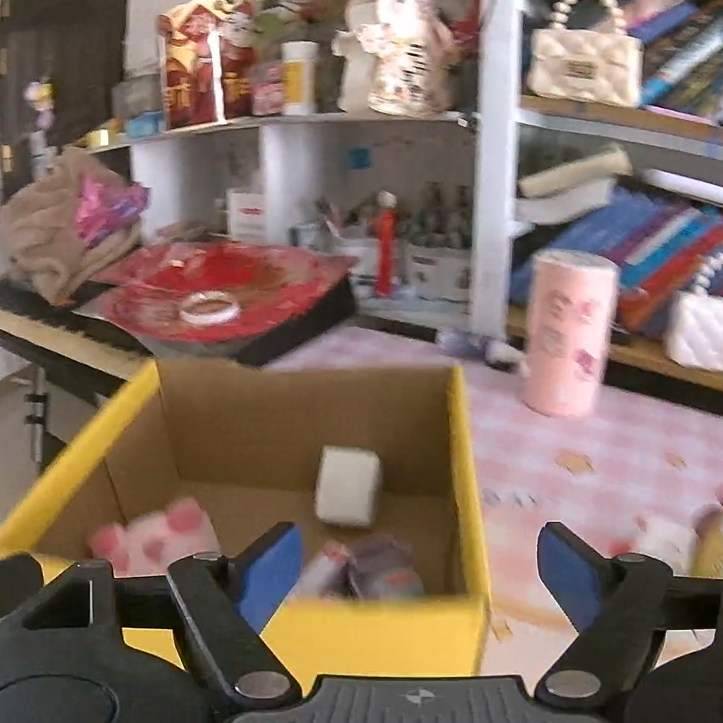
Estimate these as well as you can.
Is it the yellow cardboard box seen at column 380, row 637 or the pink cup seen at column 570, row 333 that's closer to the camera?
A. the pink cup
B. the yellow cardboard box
B
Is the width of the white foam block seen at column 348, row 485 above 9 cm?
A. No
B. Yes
A
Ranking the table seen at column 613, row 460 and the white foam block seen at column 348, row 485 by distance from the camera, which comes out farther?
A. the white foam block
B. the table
B
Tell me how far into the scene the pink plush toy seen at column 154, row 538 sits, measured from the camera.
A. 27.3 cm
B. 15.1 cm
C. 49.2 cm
A
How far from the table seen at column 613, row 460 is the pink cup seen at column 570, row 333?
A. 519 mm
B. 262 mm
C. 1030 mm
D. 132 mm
D
